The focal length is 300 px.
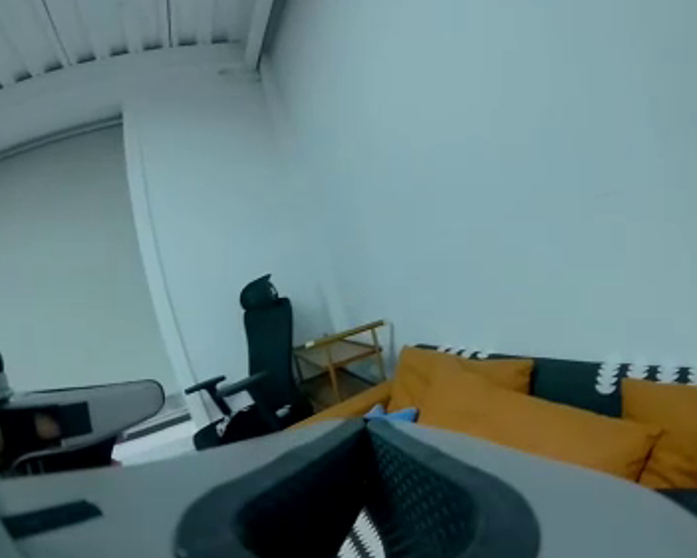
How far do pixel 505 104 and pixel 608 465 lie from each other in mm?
779

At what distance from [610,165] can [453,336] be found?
70.8 cm

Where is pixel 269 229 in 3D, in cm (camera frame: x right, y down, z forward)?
(-50.8, -31.6, 187.6)

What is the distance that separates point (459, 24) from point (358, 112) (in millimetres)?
567

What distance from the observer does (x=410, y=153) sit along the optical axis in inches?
37.04

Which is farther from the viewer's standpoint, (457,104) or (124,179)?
(124,179)

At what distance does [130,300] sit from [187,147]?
3.410ft

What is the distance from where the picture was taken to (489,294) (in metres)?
0.810

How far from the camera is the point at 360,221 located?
4.388ft

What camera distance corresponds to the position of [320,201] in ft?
5.426

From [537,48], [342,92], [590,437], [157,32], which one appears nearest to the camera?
[590,437]

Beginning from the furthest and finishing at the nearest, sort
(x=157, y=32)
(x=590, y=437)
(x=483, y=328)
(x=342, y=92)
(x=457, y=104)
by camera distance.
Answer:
(x=157, y=32) > (x=342, y=92) > (x=483, y=328) > (x=457, y=104) > (x=590, y=437)

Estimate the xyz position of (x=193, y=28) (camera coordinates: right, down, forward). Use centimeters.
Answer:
(-107.2, -168.4, 156.9)

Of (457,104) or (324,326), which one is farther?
(324,326)

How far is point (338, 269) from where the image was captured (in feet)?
5.487

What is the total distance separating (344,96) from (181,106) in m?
1.277

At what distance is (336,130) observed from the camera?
1.309 meters

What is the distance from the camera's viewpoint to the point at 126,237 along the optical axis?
1.726 m

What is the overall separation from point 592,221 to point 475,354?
0.540 meters

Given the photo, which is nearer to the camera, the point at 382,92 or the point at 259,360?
the point at 382,92

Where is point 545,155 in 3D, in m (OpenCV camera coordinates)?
(0.432, -0.276, 0.558)

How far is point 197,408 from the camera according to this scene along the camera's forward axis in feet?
5.313

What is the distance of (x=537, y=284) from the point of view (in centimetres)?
66.5
